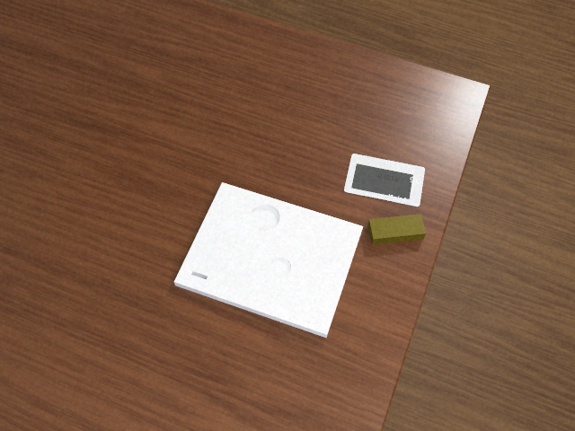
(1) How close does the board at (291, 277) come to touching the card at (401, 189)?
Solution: About 41 mm
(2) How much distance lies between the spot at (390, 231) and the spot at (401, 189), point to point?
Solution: About 65 mm
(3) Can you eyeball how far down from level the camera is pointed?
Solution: About 61°
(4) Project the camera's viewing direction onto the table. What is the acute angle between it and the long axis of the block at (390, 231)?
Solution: About 82°
